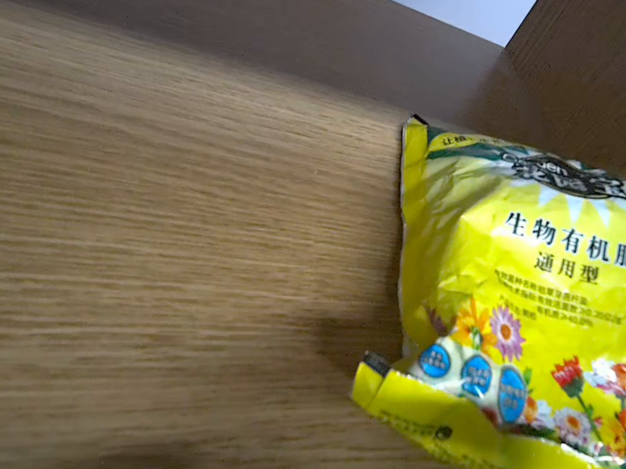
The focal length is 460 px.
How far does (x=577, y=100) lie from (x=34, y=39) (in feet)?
0.725

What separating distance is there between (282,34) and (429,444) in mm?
150

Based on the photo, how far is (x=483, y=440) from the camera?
10.2 centimetres

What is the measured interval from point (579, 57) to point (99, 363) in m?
0.232

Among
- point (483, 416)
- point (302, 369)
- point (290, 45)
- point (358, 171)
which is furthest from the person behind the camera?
point (290, 45)

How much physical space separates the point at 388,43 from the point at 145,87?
10.7cm

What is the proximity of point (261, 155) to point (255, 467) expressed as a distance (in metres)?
0.086

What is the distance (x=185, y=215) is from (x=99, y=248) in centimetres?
2.1

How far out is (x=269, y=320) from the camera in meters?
0.128

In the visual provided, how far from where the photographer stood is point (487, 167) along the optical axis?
13.3 centimetres

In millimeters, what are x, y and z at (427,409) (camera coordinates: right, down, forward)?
(27, 37, 103)

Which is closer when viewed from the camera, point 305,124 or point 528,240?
point 528,240

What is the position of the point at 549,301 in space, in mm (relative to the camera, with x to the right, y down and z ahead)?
(64, 17, 115)

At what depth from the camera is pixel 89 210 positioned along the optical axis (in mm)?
130

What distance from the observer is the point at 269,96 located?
0.169m

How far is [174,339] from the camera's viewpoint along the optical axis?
0.119 m

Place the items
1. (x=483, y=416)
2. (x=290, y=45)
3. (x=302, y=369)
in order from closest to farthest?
(x=483, y=416), (x=302, y=369), (x=290, y=45)

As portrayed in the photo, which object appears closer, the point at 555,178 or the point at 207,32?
the point at 555,178

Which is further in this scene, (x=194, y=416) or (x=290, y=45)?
(x=290, y=45)

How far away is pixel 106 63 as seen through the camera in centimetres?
15.6

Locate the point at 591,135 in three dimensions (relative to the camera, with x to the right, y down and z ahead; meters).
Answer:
(0.139, -0.047, 0.209)

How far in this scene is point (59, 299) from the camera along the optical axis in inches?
4.63

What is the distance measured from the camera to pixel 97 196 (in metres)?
0.133
